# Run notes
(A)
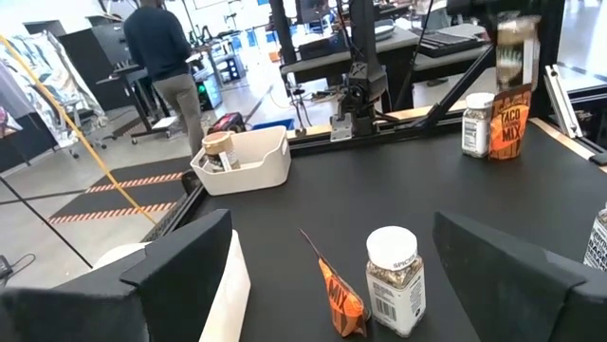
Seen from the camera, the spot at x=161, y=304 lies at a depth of 0.06m.
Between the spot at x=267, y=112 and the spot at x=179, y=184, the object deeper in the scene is the spot at x=267, y=112.
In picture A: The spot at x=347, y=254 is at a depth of 0.43m.
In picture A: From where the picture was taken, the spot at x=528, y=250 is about 0.07m away.
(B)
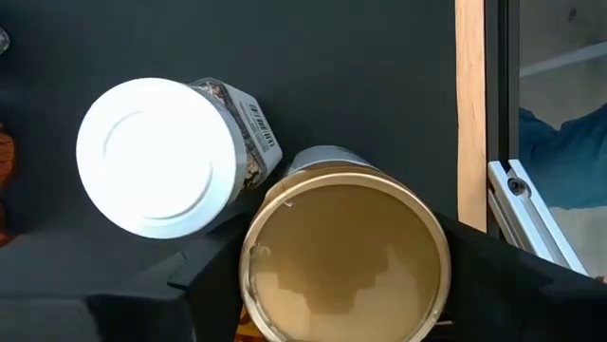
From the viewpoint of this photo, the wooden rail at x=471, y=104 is 0.18m away.
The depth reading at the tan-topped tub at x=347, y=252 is 0.08m.
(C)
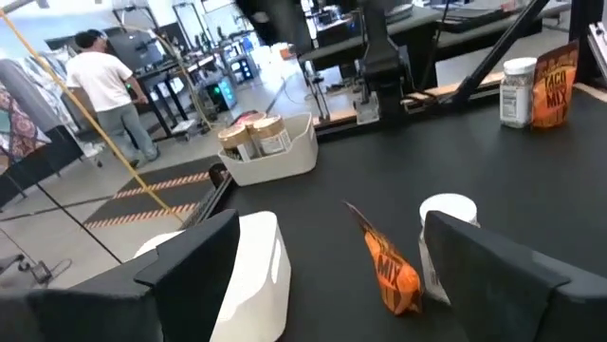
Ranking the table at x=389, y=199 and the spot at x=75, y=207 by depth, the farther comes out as the spot at x=75, y=207.
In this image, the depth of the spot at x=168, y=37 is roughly 4.37m.
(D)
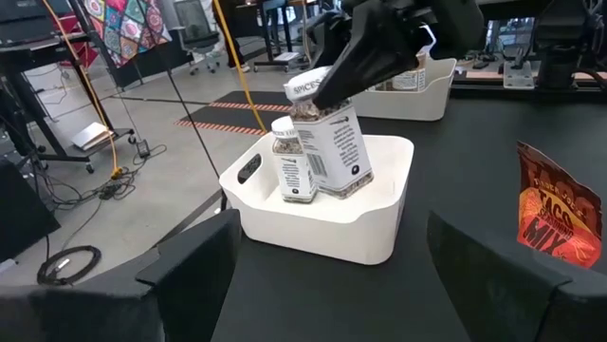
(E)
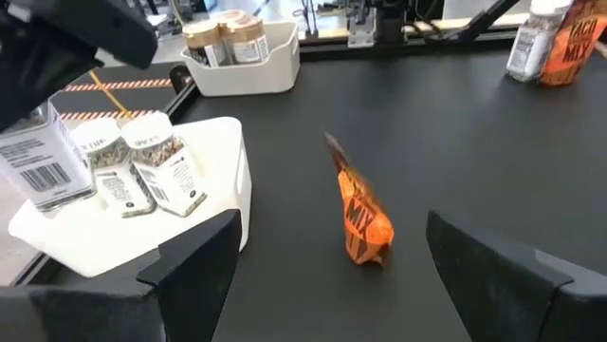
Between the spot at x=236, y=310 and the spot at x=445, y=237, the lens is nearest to the spot at x=445, y=237.
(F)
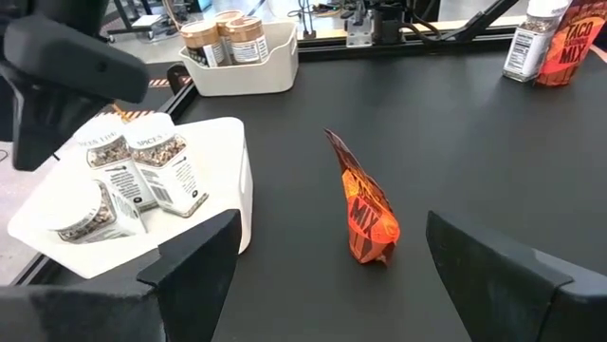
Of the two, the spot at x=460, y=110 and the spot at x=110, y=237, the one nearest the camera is the spot at x=110, y=237.
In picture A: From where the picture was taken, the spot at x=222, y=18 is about 4.54m away.
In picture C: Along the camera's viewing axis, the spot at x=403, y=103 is 0.68m out.
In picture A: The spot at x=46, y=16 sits 4.23m from the camera.
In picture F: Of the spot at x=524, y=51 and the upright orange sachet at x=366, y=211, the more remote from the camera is the spot at x=524, y=51.
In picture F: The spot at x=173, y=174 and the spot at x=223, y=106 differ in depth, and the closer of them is the spot at x=173, y=174.
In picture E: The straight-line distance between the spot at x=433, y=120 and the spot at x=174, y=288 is 0.43m.
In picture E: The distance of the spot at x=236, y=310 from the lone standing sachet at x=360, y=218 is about 0.13m.
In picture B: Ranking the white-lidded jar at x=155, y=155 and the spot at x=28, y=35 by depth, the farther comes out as the spot at x=28, y=35.
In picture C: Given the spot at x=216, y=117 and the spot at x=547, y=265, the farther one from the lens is the spot at x=216, y=117.
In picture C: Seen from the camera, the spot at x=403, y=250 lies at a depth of 0.37m.
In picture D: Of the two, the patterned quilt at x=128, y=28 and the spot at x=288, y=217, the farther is the patterned quilt at x=128, y=28.
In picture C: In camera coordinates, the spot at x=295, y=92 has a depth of 3.95m.
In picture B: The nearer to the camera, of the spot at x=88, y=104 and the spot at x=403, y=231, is the spot at x=403, y=231.
